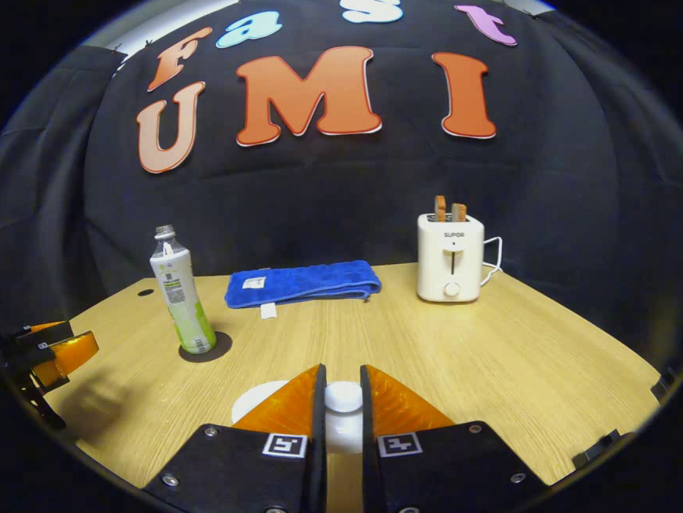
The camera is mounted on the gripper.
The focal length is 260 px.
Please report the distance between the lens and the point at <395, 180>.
The camera is 0.655 metres from the point at <395, 180>.
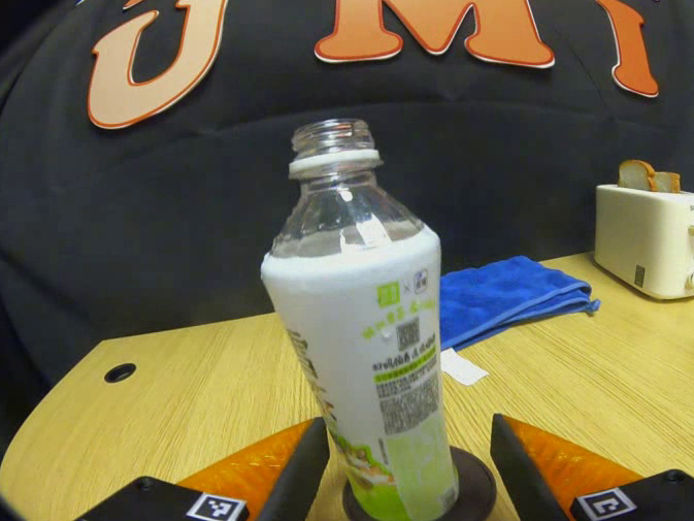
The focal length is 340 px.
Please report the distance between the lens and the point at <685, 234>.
The camera is 0.264 metres from the point at <685, 234>.
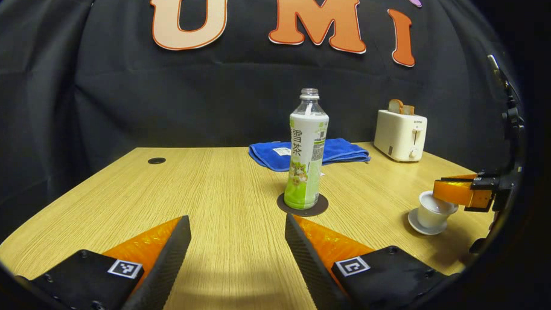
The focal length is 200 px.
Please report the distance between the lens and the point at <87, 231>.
The camera is 0.177 metres from the point at <87, 231>.
